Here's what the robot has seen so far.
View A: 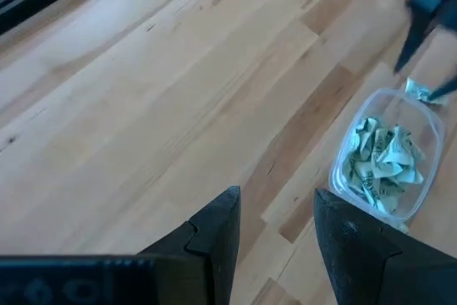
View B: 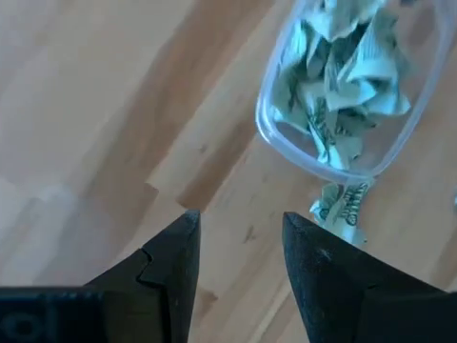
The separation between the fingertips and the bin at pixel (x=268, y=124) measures 11.1 centimeters.
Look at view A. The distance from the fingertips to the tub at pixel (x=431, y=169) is 31.4 centimeters.
